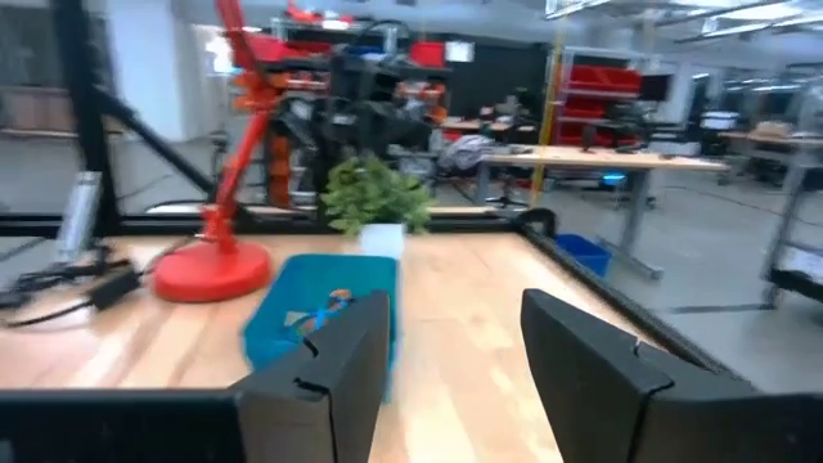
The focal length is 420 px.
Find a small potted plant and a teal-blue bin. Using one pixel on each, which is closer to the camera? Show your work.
Small potted plant: pixel (376, 199), depth ≈ 57.7 cm
Teal-blue bin: pixel (315, 274), depth ≈ 49.3 cm
Comparison: 49.3 < 57.7
Closer to the camera: teal-blue bin
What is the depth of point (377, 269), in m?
0.496
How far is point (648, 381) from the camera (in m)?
0.060
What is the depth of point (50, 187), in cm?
338.9
